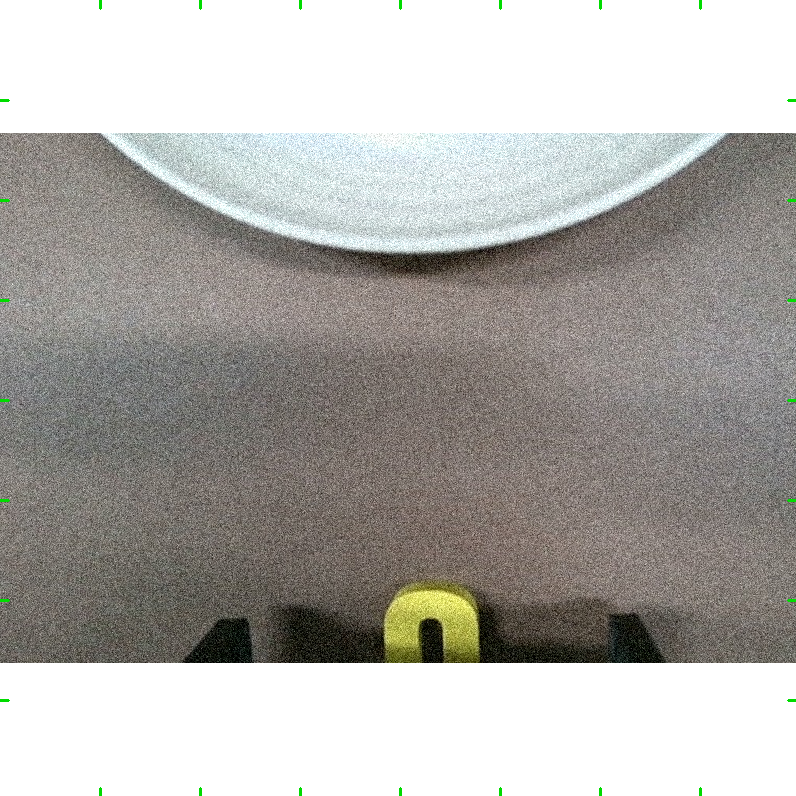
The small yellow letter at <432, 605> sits 17 mm from the gripper's fingertips.
